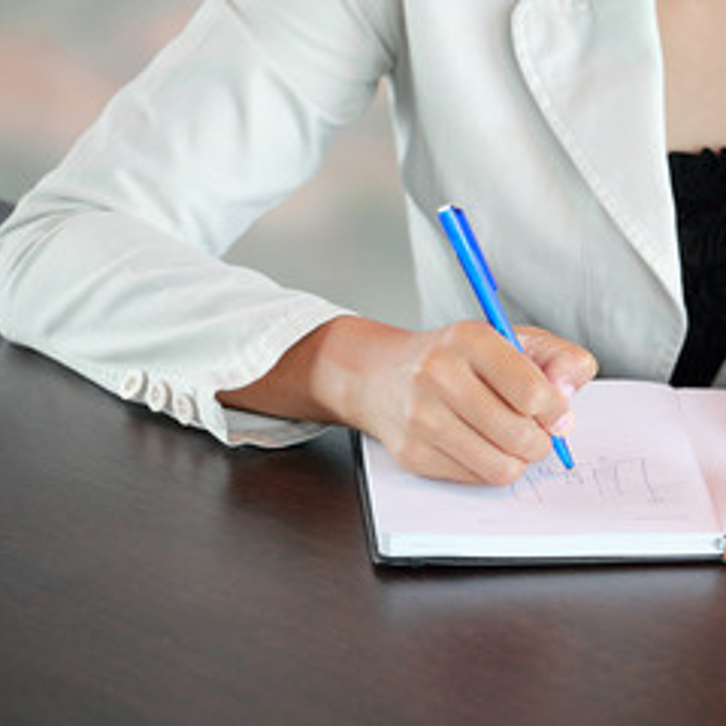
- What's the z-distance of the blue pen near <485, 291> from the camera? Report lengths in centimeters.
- Its depth is about 104.2 centimeters.
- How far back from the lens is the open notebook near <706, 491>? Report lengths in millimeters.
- It's 1026 millimeters away.
